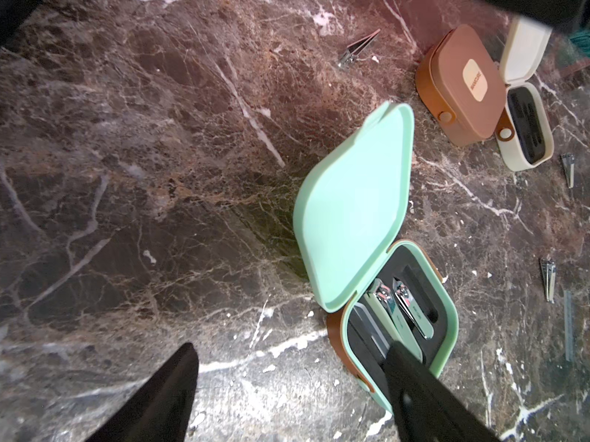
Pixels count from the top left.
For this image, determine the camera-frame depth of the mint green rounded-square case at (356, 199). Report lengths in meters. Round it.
approximately 0.15 m
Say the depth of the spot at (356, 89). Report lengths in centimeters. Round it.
approximately 24 cm
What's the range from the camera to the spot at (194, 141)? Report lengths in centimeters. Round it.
approximately 17 cm
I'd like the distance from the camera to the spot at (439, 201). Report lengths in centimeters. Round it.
approximately 27 cm
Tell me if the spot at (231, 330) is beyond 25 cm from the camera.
no
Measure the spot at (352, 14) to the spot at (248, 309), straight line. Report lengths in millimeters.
approximately 275 mm
